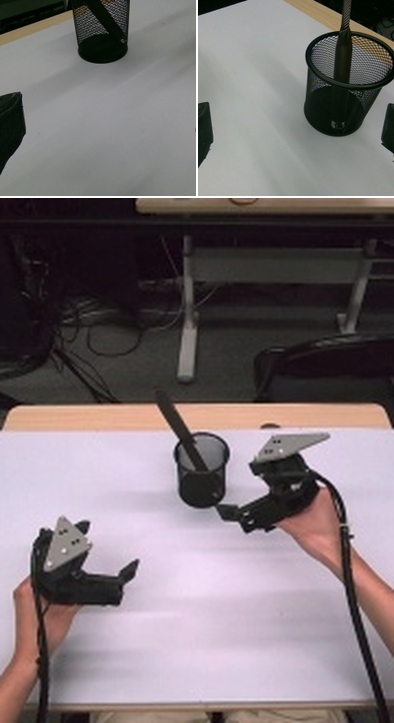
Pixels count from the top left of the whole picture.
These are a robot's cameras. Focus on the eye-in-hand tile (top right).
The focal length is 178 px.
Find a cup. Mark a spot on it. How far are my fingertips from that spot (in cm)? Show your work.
Where the fingertips would meet: pixel (295, 108), depth ≈ 11.2 cm
Cup: pixel (349, 101), depth ≈ 17.7 cm
Ahead = object depth − fingertip depth = 17.7 − 11.2 = 6.5 cm
Right of the fingertips ≈ 5.9 cm
Down from the fingertips ≈ -0.2 cm
Total distance = √(ahead² + right² + down²) = √(6.5² + 5.9² + (-0.2)²) = 8.8 cm
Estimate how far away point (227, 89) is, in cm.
29.0
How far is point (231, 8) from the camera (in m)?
0.463
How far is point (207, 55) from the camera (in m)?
0.346
